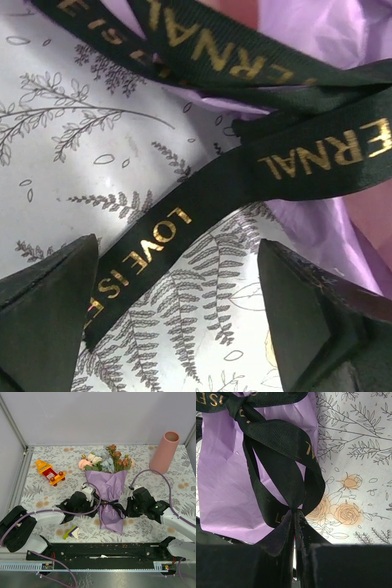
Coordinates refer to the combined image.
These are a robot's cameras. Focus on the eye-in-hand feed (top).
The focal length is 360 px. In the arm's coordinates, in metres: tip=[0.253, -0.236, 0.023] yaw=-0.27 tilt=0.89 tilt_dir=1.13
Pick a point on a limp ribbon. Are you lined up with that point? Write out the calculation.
Limp ribbon: pixel (319, 150)
Spot straight below the gripper: (173, 246)
Offset right in the picture ≈ 0.033 m
Offset up in the picture ≈ 0.034 m
Picture right, in the arm's axes = (cos(yaw), sin(yaw)) = (cos(-0.27), sin(-0.27)) = (0.964, -0.267)
Picture up, in the arm's axes = (-sin(yaw), cos(yaw)) = (0.267, 0.964)
Move = offset right · picture right + offset up · picture up = 0.033 · (0.964, -0.267) + 0.034 · (0.267, 0.964) = (0.041, 0.024) m
Target = tip + move = (0.253, -0.236) + (0.041, 0.024) = (0.294, -0.212) m
Length of the move = √(0.041² + 0.024²) = 0.048 m
Lined up (within 0.02 m)? 0.048 ≥ 0.02, so no
